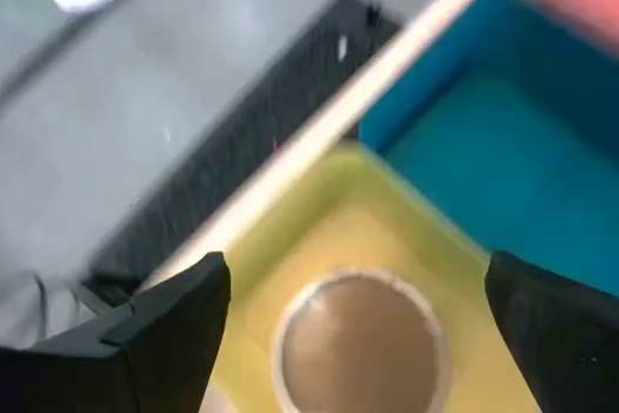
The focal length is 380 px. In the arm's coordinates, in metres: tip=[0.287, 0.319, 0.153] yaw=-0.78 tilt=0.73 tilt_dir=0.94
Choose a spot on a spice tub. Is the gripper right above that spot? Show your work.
Spice tub: pixel (363, 342)
Going straight down, the gripper lands at: (360, 284)
Offset right in the image ≈ 0.001 m
Offset up in the image ≈ -0.019 m
Image right, in the arm's axes = (cos(yaw), sin(yaw)) = (cos(-0.78), sin(-0.78)) = (0.711, -0.703)
Image up, in the arm's axes = (-sin(yaw), cos(yaw)) = (0.703, 0.711)
Move = offset right × image right + offset up × image up = 0.001 × (0.711, -0.703) + (-0.019) × (0.703, 0.711) = (-0.013, -0.014) m
New position = tip + move = (0.287, 0.319) + (-0.013, -0.014) = (0.274, 0.305) m
Length of the move = √((-0.013)² + (-0.014)²) = 0.019 m
Lined up (within 0.02 m)? 0.019 < 0.02, so yes
